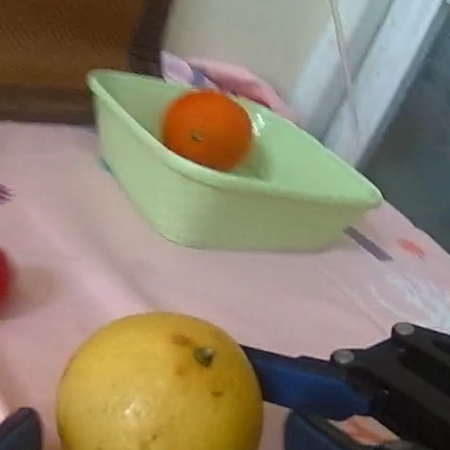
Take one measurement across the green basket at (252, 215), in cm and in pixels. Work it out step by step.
Real span ≈ 18.1 cm
Edge pixels: (101, 145), (369, 210)
Span in pixels = √((369 - 101)² + (210 - 145)²) = 276 px
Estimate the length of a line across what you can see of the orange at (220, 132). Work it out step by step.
Real span ≈ 6.5 cm
Edge pixels: (165, 110), (252, 145)
Span in pixels = √((252 - 165)² + (145 - 110)²) = 94 px
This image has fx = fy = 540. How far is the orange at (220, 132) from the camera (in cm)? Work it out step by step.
Distance from the camera = focal length · real span / span in pixels = 540 · 6.5 / 94 = 37.3 cm
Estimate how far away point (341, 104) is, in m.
0.662
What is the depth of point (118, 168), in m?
0.336
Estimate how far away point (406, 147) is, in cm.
59.4
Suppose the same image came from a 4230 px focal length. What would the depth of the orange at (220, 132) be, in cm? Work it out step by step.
Distance from the camera = focal length · real span / span in pixels = 4230 · 6.5 / 94 = 292.5 cm
